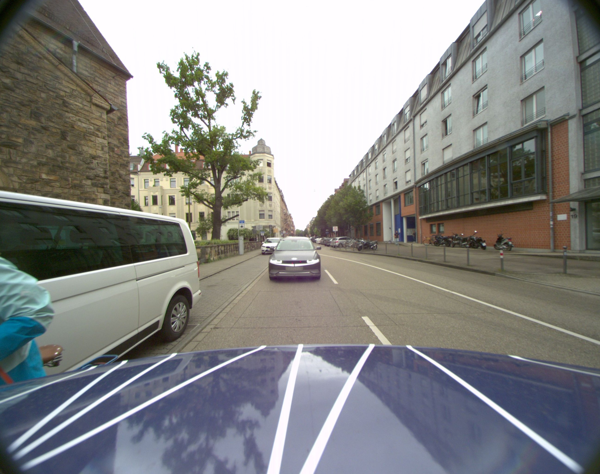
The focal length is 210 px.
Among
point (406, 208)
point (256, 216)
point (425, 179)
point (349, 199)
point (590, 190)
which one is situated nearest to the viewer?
point (590, 190)

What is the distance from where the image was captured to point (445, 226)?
67.3ft

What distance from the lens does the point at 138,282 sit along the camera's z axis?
254 cm

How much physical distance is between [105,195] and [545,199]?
21.9 meters

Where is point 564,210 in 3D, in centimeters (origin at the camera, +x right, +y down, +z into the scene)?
(1411, -157, 1127)

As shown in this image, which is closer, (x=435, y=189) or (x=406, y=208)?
(x=435, y=189)

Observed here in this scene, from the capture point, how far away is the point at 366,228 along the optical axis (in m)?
45.3

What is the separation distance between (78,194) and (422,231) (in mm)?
27899

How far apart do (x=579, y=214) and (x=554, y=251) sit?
2.20 meters

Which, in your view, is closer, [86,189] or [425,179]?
[86,189]

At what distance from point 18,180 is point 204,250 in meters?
7.49

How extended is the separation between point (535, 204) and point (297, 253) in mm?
15108

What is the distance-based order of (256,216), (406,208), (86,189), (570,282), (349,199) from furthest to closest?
1. (256,216)
2. (349,199)
3. (406,208)
4. (86,189)
5. (570,282)

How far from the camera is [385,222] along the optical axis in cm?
3604

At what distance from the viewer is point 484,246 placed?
1494 cm

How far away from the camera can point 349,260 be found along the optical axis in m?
14.8

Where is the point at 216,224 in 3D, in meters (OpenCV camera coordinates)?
(-10.74, -1.89, 26.60)

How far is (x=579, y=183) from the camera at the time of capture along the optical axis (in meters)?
10.7

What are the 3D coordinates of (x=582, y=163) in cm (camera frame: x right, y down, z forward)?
(1431, -384, 1071)

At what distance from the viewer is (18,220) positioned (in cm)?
160

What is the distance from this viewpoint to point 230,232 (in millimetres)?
42227

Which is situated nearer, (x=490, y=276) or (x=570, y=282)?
(x=570, y=282)

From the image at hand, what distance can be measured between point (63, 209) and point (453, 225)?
2532 centimetres
